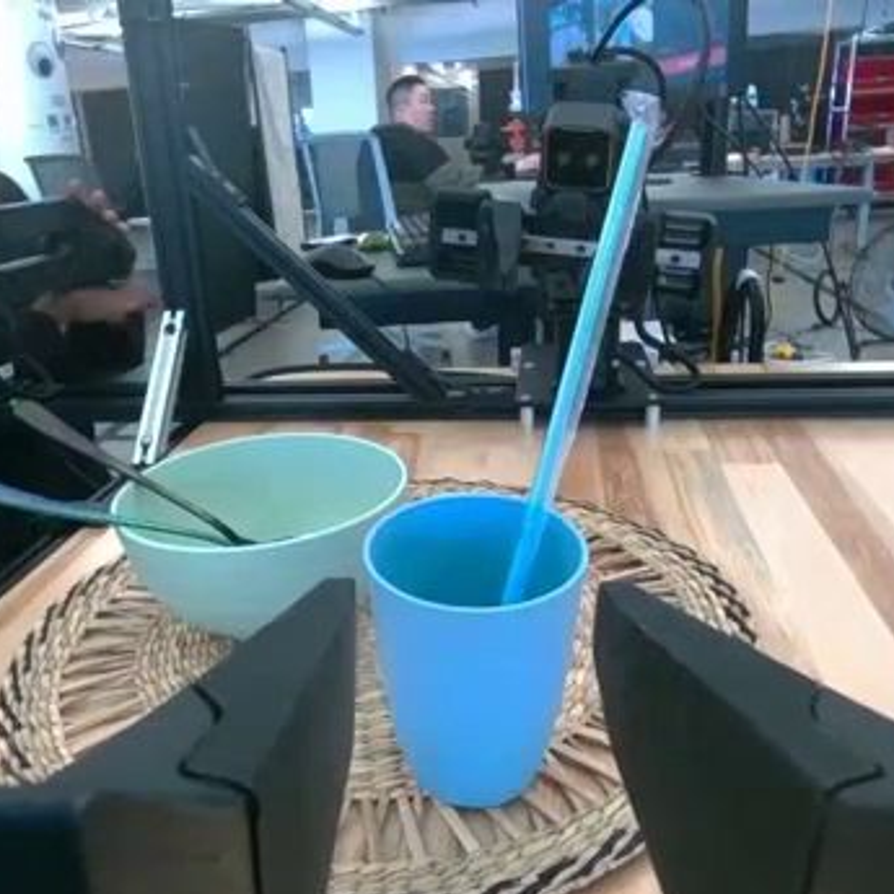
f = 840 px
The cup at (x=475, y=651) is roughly 6.8 centimeters across.
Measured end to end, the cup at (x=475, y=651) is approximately 11.8 centimeters.
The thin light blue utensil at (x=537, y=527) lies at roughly 29.7 centimeters from the camera.
